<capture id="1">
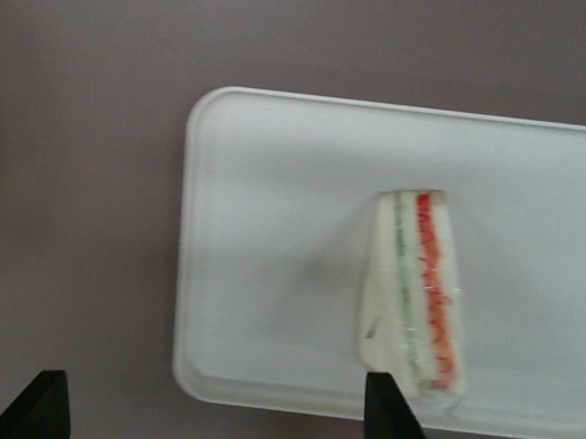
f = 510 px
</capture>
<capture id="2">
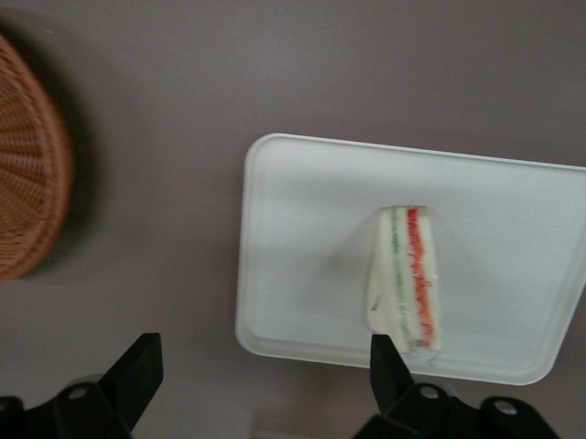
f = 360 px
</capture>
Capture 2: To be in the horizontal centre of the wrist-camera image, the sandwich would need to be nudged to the left.
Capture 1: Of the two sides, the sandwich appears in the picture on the right.
